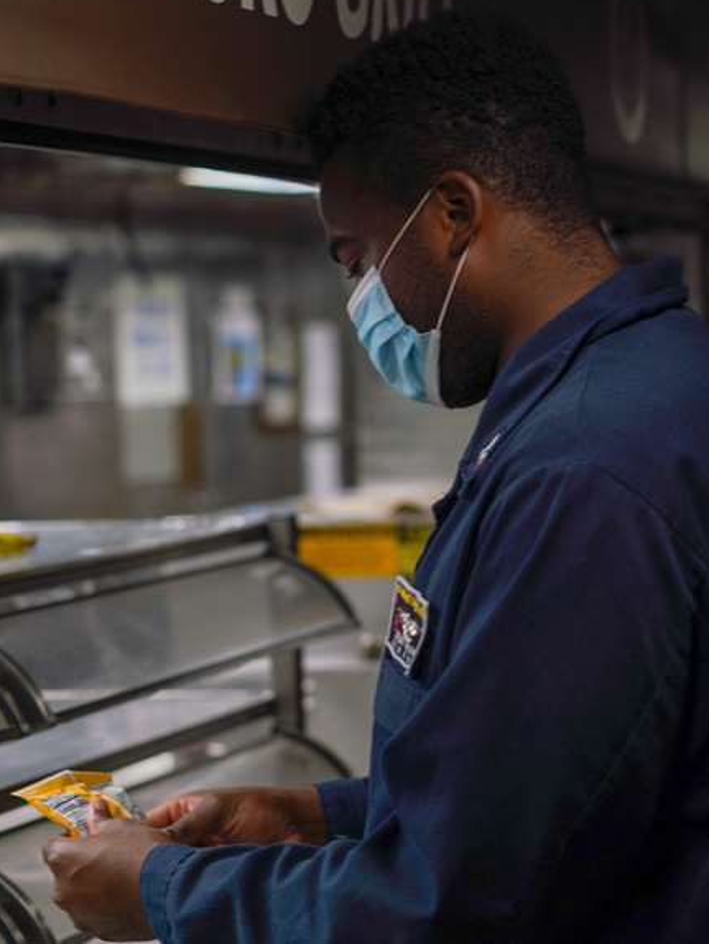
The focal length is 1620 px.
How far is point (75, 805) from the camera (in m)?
1.647
